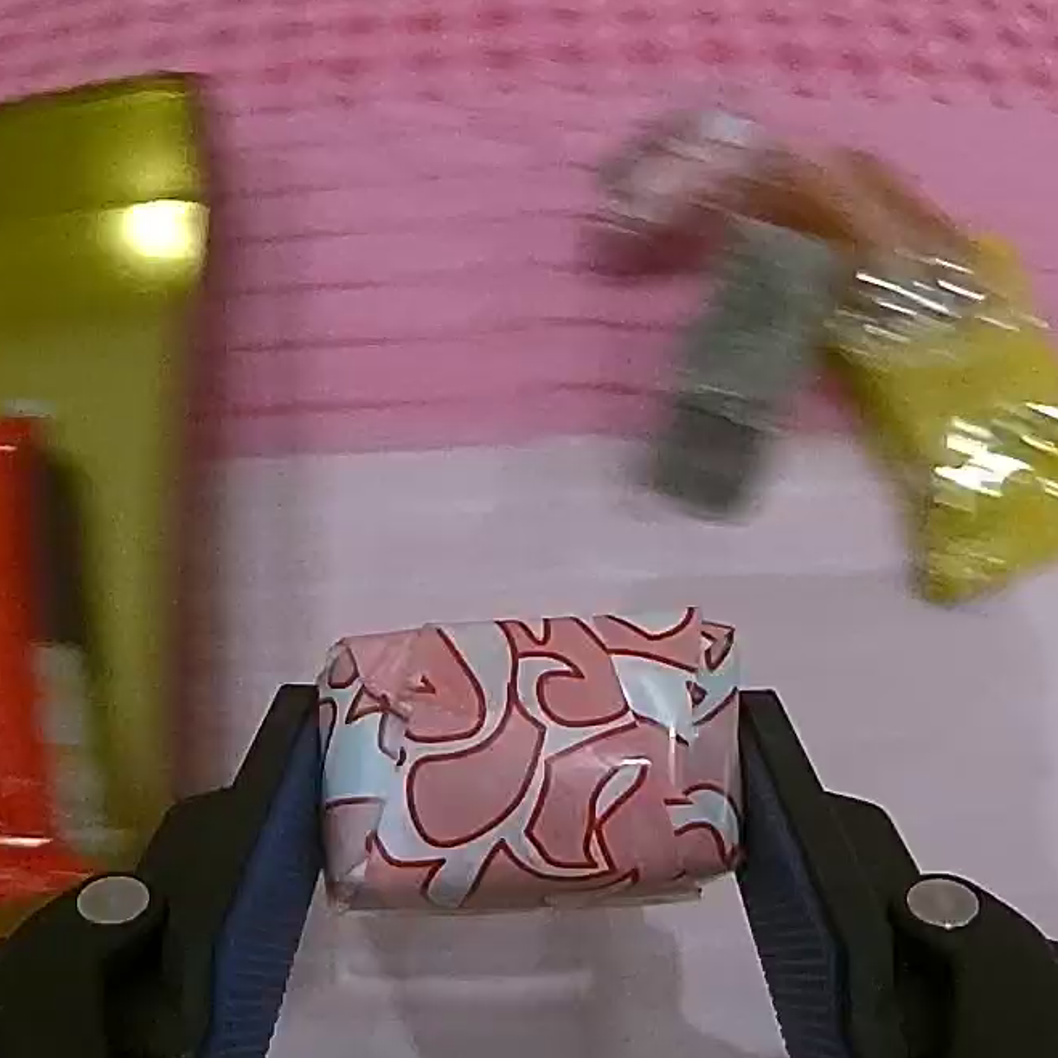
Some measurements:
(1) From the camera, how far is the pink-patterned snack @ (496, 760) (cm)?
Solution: Roughly 10.2 centimetres from the viewpoint.
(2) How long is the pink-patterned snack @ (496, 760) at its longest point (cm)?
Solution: Probably 4.5 centimetres.
